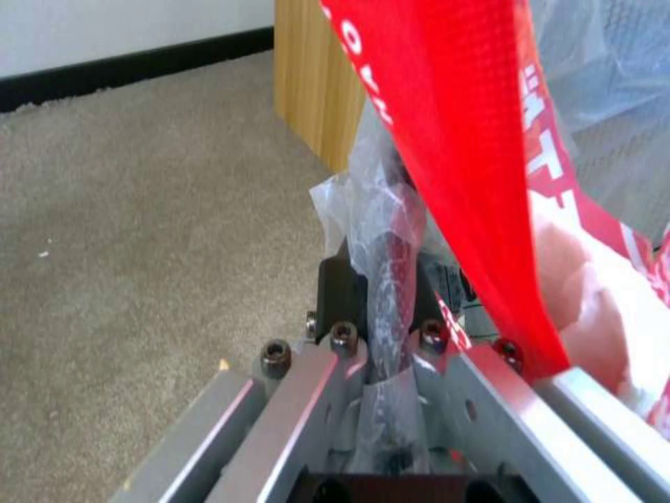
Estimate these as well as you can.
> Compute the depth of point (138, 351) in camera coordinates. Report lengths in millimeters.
430 millimeters
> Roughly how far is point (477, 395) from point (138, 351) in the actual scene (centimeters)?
45.6 centimeters
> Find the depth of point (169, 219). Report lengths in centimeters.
56.7 centimeters
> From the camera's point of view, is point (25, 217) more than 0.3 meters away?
Yep
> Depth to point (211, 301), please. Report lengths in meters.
0.486 meters
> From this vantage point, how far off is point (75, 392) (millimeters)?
391 millimeters
